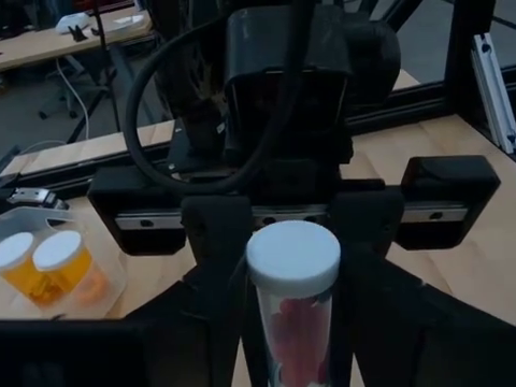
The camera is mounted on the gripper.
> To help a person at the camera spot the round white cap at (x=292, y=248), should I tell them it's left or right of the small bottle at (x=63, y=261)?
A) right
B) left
A) right
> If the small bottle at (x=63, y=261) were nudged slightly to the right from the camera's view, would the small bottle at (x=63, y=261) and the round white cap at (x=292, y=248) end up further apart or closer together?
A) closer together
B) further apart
A) closer together
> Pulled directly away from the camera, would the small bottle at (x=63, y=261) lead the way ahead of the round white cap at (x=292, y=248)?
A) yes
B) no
A) yes
